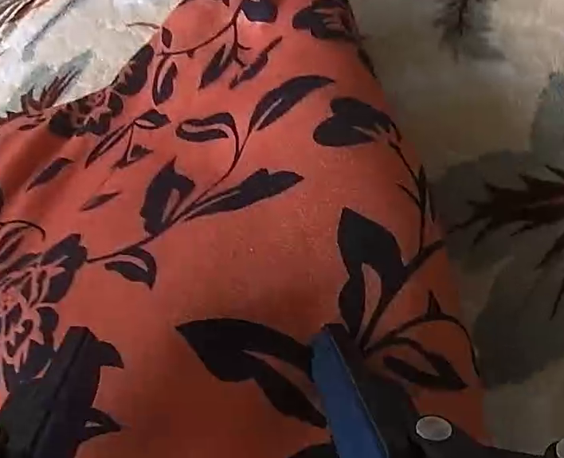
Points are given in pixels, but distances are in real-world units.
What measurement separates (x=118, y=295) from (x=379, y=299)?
0.260 ft

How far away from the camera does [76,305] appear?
0.150 m

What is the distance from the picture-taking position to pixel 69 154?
0.720 ft

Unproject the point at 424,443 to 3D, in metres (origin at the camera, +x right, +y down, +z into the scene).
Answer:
(0.026, 0.037, 0.077)

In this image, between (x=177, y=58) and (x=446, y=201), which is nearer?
(x=446, y=201)

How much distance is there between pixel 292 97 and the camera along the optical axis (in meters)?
0.161

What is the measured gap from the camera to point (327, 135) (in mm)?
146

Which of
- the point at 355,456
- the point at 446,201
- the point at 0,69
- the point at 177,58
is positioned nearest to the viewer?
the point at 355,456

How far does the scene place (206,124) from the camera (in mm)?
188

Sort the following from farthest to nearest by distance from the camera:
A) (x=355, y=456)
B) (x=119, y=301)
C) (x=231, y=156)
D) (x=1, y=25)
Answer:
(x=1, y=25) → (x=231, y=156) → (x=119, y=301) → (x=355, y=456)

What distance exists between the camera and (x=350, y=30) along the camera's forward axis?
18.0 cm

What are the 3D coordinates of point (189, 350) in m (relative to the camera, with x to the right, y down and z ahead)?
(-0.023, 0.032, 0.124)

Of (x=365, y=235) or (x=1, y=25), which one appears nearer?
(x=365, y=235)

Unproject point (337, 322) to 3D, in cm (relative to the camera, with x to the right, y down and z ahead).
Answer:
(1.4, 2.3, 11.9)

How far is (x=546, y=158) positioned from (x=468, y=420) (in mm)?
122

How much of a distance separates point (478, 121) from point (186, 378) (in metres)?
0.162

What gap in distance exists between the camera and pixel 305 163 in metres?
0.143

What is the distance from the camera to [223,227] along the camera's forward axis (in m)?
0.144

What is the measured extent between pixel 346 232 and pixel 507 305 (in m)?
0.073

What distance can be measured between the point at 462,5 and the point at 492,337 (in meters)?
0.183

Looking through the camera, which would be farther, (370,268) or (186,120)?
(186,120)

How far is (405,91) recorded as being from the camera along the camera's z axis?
22.4cm

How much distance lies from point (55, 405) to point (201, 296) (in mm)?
56
